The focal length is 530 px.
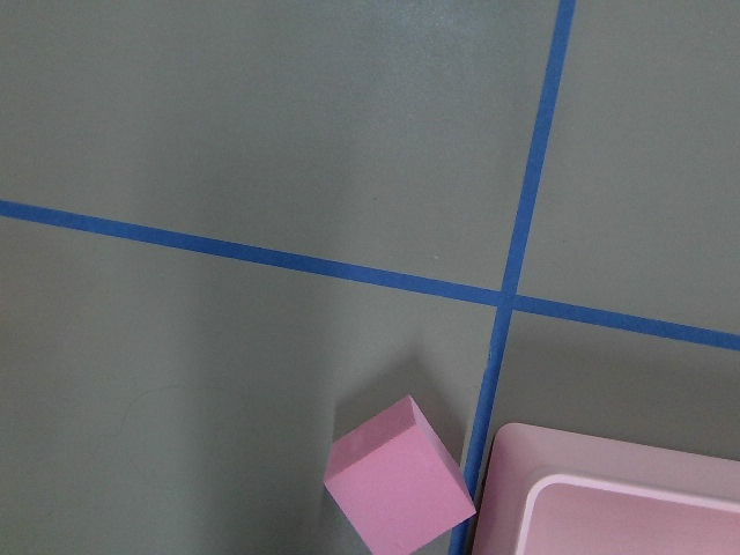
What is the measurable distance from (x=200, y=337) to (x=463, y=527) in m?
0.214

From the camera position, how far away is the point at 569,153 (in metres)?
0.335

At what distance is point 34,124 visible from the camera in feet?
1.115

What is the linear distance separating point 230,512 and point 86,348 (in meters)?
0.144

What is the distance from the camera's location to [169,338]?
34.7 cm

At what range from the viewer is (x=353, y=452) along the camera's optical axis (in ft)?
1.002

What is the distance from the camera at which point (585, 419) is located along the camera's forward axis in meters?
0.346

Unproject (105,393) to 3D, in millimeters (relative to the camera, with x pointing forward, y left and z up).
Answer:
(350, 174, -78)

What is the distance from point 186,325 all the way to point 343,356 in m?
0.104

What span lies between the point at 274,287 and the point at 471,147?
15.3cm

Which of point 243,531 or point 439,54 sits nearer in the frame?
point 439,54

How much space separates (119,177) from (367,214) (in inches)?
6.30

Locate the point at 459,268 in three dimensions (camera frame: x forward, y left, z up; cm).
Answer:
(34.1, -5.7, 0.4)

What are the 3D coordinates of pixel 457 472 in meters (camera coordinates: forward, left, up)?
(0.318, -0.052, -0.117)

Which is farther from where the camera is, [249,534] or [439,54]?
[249,534]

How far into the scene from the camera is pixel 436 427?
34.8cm

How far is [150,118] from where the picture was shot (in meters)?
0.338

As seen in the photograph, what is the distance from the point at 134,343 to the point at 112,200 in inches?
3.69

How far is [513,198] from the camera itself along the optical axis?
0.338 meters

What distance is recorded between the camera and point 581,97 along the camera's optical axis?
333 mm
